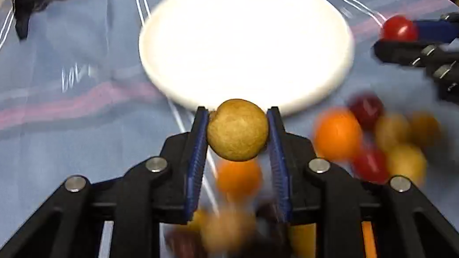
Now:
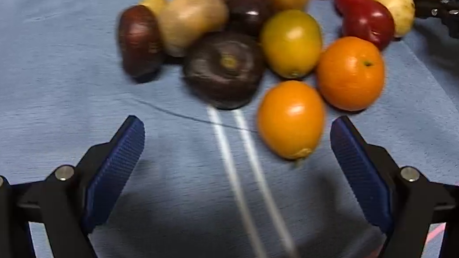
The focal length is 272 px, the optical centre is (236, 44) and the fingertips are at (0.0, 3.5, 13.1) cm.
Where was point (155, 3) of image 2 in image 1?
[197, 221]
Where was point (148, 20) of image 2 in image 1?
[194, 240]
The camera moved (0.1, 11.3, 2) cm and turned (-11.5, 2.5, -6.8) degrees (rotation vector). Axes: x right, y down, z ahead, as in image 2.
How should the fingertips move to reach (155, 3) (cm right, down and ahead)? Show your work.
Match in image 1: (197, 221)
Lens distortion: too large to triangulate
Depth by eye: about 17.0 cm
Right of the camera: about -5.2 cm
Down from the camera: about -2.7 cm
Offset = (right, down, depth) - fingertips = (-5.2, -2.7, 17.0) - (0.0, 3.5, 13.1) = (-5.2, -6.2, 3.9) cm
Between the fingers? no
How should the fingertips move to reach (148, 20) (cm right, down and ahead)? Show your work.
Match in image 1: (194, 240)
Lens distortion: too large to triangulate
Depth by eye: about 14.3 cm
Right of the camera: about -4.8 cm
Down from the camera: about -1.3 cm
Offset = (right, down, depth) - fingertips = (-4.8, -1.3, 14.3) - (0.0, 3.5, 13.1) = (-4.8, -4.8, 1.2) cm
Between the fingers? no
